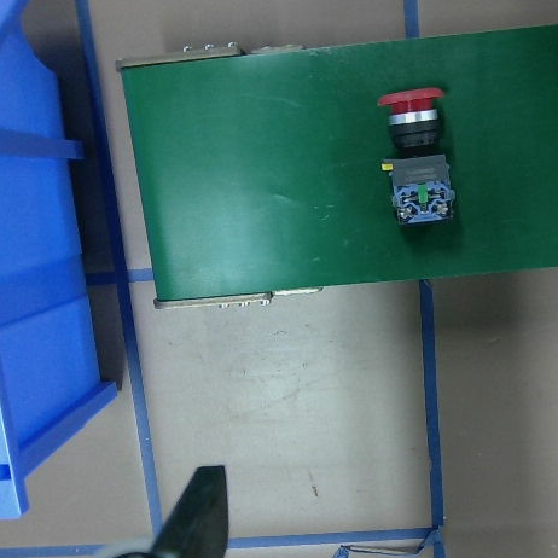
Along the tool axis, the red-capped button sits beyond the tool tip by eight inches.
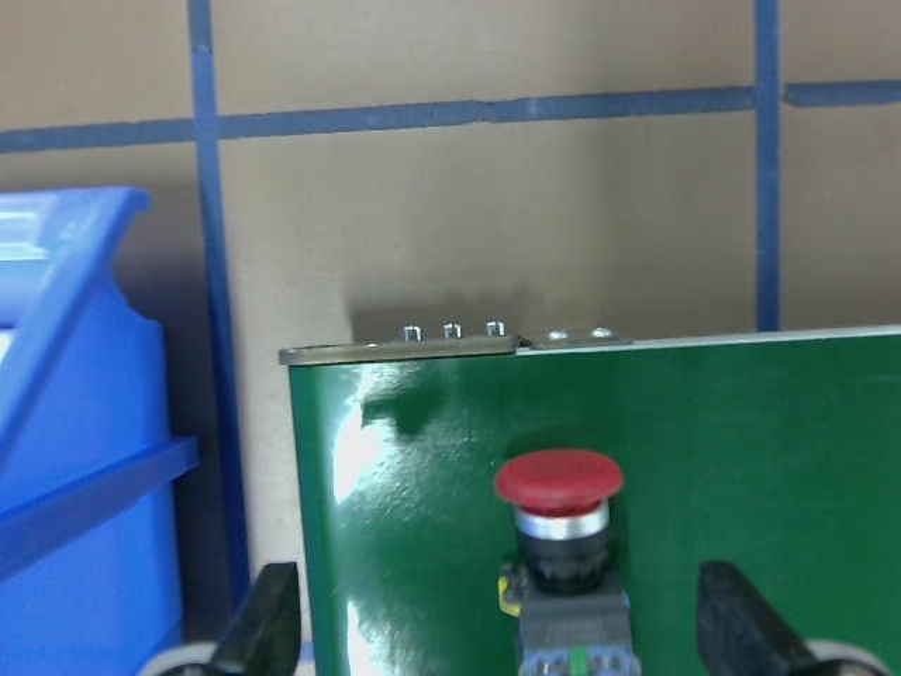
Along the tool axis, the red-capped button sits beyond the tool tip by two inches.
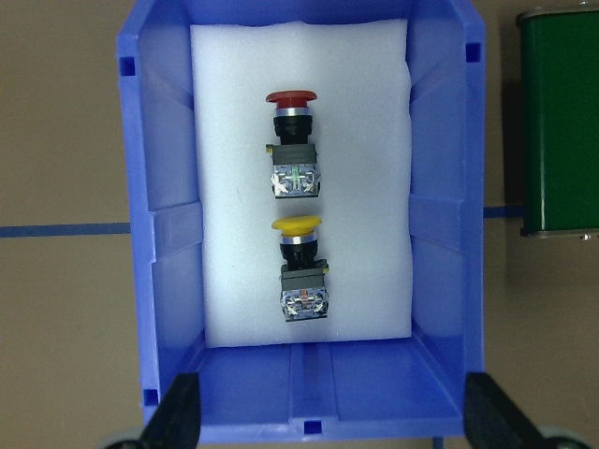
Along the tool axis, the red-capped button sits beyond the tool tip by seven inches.
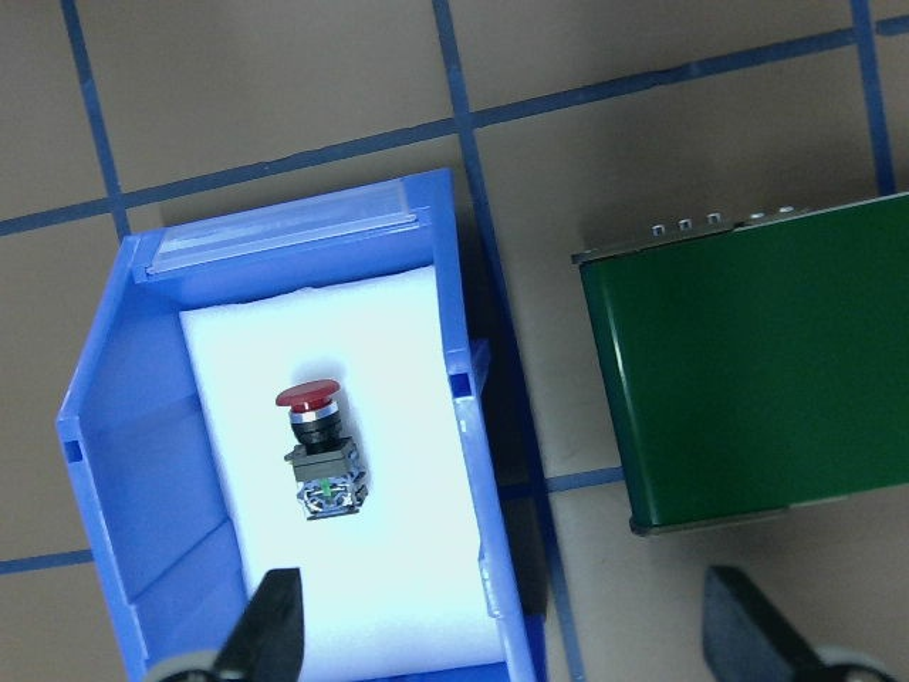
Along the tool axis, the red-capped button sits beyond the tool tip by eight inches.
